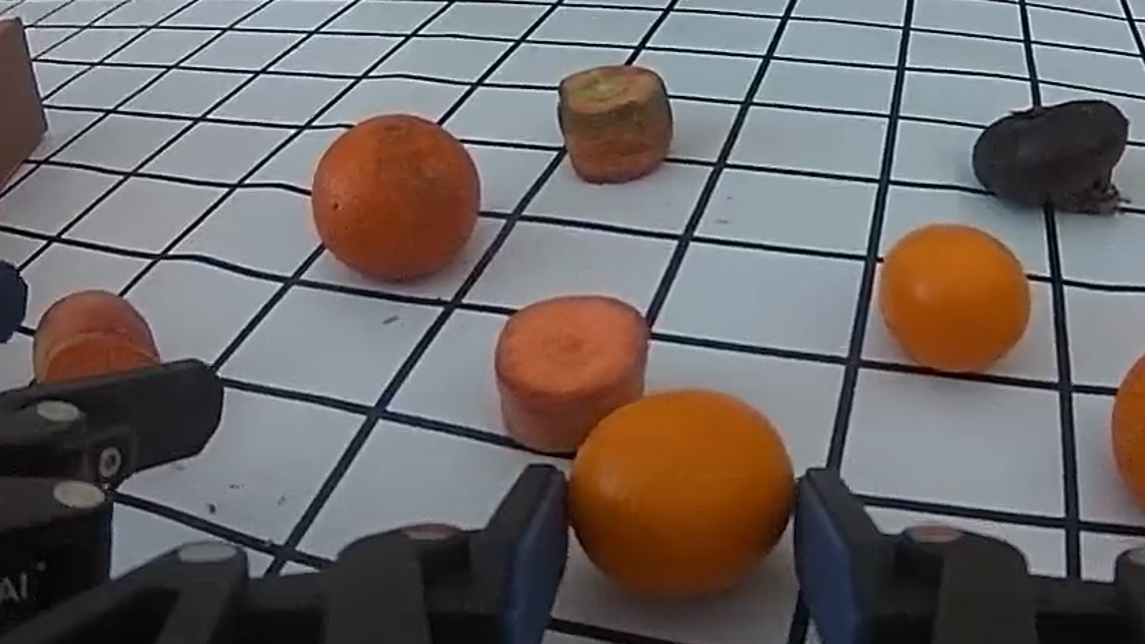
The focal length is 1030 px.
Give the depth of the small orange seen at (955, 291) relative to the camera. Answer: 20.1 cm
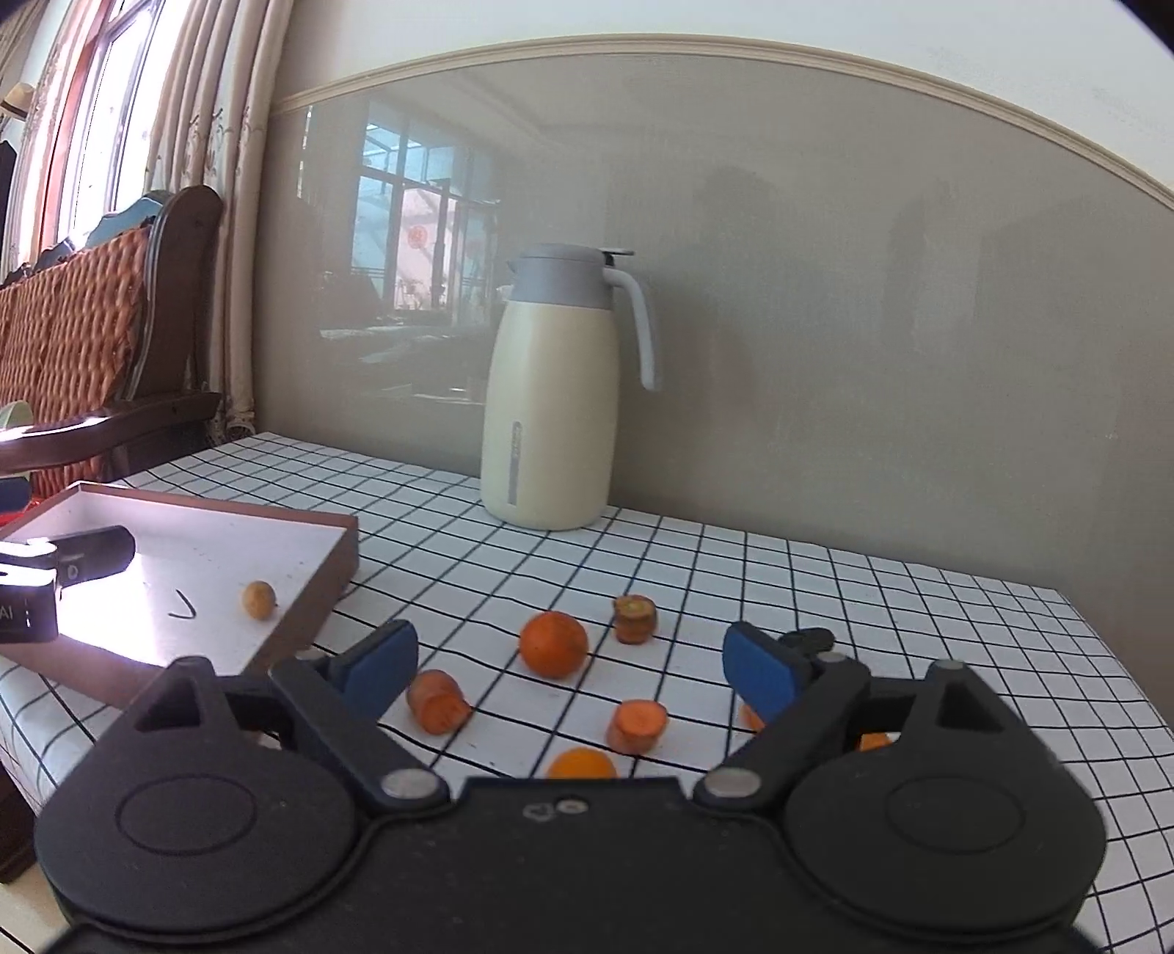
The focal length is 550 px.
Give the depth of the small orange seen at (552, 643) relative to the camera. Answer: 31.1 cm
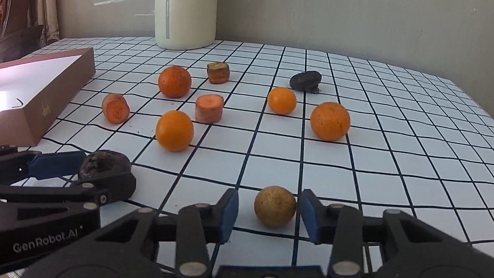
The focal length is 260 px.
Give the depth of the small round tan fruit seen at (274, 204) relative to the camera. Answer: 14.9 cm
